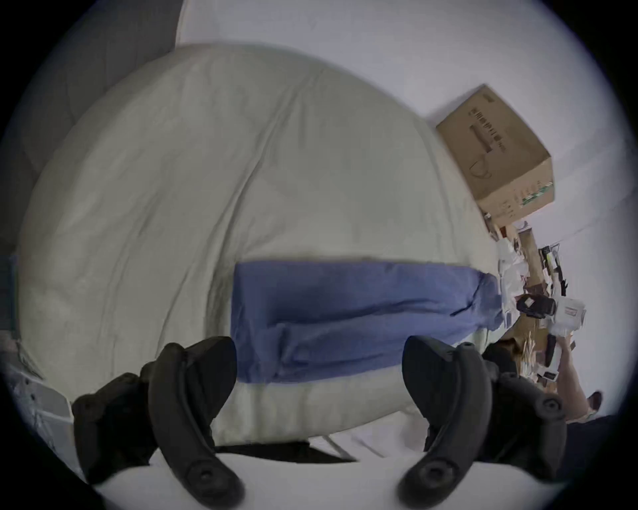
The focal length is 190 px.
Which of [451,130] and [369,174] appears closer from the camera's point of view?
[369,174]

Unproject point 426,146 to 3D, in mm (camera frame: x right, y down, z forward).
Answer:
(425, -436, 589)

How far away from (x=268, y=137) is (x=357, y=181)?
0.167m

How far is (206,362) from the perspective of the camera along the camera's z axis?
6.1cm

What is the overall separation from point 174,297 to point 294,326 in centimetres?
12.7

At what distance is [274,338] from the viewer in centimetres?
17.6

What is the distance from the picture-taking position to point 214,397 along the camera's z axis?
0.059 metres

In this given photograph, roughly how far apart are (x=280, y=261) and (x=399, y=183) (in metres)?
0.318

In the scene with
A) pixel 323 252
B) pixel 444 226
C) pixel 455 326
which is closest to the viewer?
pixel 323 252

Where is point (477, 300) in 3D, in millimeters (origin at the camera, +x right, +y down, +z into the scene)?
(397, 112, 360)

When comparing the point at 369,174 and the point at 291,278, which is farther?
the point at 369,174

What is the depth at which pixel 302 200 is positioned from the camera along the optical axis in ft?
0.804

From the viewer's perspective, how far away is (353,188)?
0.295 m

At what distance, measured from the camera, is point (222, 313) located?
16.5cm

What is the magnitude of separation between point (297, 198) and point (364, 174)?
0.156 m

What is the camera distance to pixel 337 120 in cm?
36.2

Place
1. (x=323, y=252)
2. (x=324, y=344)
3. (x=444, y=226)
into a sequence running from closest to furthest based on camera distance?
(x=324, y=344) < (x=323, y=252) < (x=444, y=226)

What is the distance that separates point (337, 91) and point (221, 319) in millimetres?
665

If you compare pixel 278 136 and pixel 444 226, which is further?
pixel 444 226

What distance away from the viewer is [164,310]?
0.457 ft

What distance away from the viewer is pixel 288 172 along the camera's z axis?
0.822ft

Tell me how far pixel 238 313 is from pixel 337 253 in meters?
0.139

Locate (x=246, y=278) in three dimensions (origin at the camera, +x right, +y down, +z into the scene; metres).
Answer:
(-0.074, 0.022, 0.182)
